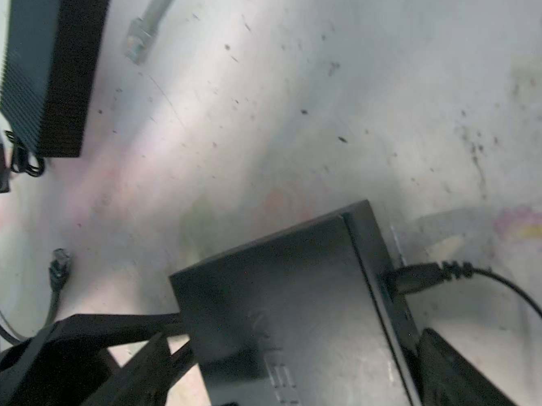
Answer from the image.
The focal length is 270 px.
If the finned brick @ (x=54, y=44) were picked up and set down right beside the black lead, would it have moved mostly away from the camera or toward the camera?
Toward the camera.
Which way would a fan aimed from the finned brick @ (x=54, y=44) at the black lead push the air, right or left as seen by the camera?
Right.
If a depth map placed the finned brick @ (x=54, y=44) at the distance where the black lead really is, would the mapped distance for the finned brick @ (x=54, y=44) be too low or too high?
Too low.
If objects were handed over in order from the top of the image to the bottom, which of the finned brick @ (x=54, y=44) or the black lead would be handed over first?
The finned brick.
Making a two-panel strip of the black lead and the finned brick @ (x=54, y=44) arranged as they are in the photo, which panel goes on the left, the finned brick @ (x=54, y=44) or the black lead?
The finned brick.
